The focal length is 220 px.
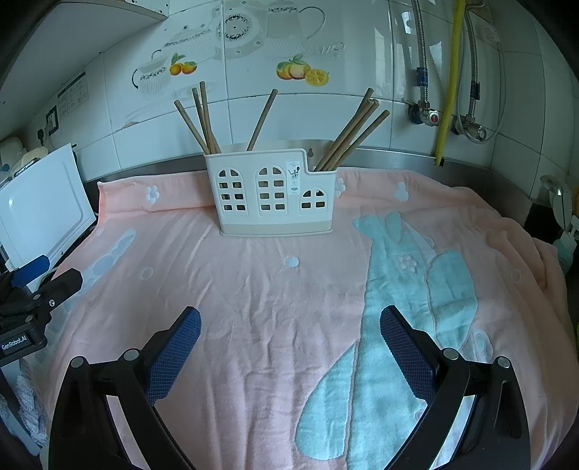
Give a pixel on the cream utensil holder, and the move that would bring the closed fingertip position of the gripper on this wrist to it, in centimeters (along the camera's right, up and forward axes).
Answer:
(273, 195), offset (-2.3, 11.1, 19.3)

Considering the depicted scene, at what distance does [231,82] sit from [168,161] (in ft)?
0.737

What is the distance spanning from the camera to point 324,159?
0.940ft

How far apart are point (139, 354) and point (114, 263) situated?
37.5 cm

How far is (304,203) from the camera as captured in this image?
13.11 inches

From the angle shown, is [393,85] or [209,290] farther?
[393,85]

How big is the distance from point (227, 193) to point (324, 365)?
0.269m

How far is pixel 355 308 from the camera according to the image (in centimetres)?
24.6

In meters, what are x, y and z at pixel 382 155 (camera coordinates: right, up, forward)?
(0.189, 0.183, 0.395)

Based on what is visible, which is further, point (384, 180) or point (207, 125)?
point (384, 180)

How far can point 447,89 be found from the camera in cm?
28.7

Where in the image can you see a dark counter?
(398,157)

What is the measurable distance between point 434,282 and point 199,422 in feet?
1.078

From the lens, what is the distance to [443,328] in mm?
203

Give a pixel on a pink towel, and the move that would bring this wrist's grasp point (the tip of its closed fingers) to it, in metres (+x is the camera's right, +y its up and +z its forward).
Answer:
(271, 307), offset (-0.021, -0.036, 0.123)

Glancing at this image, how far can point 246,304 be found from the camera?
0.840ft

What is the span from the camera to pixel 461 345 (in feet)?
0.594

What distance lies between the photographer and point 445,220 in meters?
0.374

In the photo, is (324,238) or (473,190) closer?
(324,238)

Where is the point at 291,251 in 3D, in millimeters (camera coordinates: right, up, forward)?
(3, -8, 335)
